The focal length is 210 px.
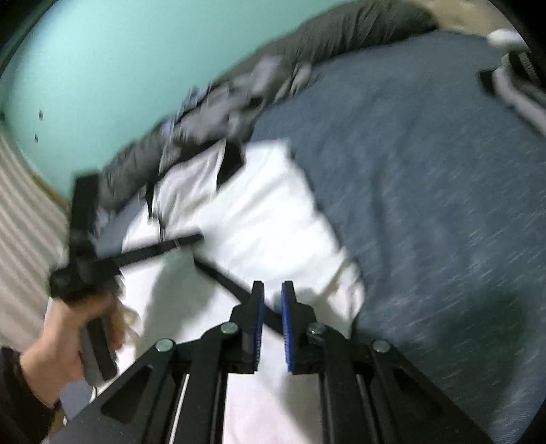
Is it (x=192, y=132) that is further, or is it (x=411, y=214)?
(x=192, y=132)

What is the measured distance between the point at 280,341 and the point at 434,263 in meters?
0.112

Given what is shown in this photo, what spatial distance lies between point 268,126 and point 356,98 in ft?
0.622

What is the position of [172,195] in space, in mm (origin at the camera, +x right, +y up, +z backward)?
(-186, 69, -357)

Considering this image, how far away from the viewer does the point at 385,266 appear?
122 mm

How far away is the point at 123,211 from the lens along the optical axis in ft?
2.752

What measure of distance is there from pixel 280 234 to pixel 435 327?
0.137m

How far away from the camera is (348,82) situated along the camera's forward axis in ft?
1.130

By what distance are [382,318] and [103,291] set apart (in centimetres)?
22.8

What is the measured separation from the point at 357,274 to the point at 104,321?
22.3 cm

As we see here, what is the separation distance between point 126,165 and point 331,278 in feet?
3.293

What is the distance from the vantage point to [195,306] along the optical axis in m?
0.185

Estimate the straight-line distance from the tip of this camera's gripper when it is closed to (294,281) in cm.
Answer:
1.9

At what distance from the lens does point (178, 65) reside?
69.5 cm

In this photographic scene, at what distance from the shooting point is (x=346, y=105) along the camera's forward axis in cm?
27.7

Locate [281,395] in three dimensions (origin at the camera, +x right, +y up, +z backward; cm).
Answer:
(0.6, -9.8, -9.8)

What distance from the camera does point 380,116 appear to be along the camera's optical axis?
0.212m

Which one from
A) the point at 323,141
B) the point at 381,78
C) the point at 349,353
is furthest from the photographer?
the point at 381,78

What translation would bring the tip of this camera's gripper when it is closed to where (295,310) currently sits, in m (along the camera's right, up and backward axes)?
(0.010, 0.000, 0.036)

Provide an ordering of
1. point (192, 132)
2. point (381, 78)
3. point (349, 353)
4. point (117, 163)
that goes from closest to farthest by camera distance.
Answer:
point (349, 353), point (381, 78), point (192, 132), point (117, 163)

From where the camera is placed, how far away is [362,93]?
0.278 metres

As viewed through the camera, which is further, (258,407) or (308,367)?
(258,407)

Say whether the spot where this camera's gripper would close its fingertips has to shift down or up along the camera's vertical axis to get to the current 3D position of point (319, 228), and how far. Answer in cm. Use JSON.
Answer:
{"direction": "up", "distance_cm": 3.9}

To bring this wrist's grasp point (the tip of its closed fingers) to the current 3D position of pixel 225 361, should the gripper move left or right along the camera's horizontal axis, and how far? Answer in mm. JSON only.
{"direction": "left", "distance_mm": 18}

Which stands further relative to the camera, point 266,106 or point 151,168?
point 151,168

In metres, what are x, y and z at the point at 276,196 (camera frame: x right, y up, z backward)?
(0.004, 0.035, -0.205)

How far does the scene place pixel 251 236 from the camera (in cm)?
19.6
